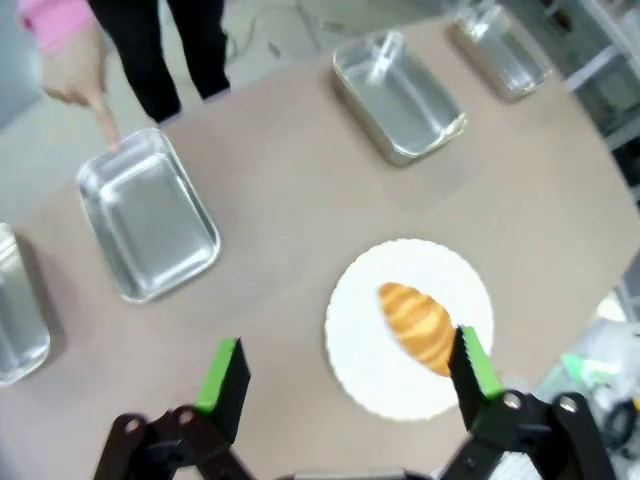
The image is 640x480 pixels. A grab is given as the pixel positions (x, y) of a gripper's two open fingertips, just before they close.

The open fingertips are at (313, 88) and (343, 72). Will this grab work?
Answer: No

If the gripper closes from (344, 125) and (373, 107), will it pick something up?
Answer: Yes

